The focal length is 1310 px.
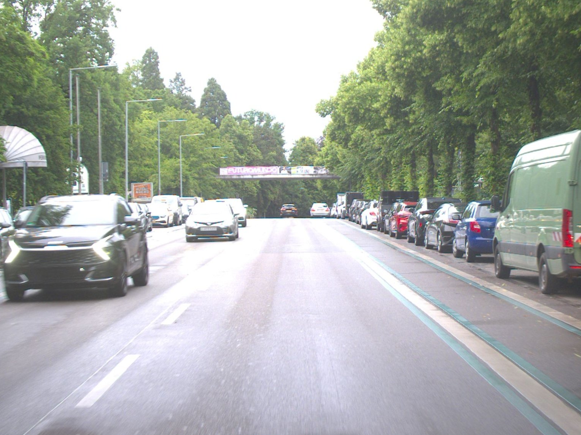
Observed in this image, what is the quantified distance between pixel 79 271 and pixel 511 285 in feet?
26.7

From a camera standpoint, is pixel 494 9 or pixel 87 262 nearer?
pixel 87 262

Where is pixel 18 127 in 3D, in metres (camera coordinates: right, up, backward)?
(-10.84, 3.60, -52.12)

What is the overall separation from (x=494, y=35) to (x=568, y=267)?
15295mm

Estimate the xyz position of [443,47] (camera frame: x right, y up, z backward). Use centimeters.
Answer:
(498, 551, -4247)

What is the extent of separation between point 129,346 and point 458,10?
22590 millimetres

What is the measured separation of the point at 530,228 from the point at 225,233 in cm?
2610

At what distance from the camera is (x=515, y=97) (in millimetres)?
47216

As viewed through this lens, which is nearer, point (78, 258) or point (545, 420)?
point (545, 420)

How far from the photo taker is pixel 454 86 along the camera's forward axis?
2118 inches

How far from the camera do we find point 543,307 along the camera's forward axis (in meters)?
18.9

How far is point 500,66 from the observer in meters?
38.0

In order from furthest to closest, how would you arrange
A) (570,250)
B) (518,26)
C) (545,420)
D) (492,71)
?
(492,71), (518,26), (570,250), (545,420)

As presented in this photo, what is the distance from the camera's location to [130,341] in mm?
13817

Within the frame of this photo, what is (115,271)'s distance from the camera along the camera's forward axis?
20356mm

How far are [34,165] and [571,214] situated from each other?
114 feet

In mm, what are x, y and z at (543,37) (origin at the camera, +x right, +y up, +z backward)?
(6036, 4275, -31234)

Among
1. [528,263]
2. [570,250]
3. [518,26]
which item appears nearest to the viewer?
[570,250]

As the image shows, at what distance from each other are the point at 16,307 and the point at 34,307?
0.95 feet

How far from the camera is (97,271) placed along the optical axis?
66.7ft

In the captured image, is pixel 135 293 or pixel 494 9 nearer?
pixel 135 293

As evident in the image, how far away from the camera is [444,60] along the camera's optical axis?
48.9m

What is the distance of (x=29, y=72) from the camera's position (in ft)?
184
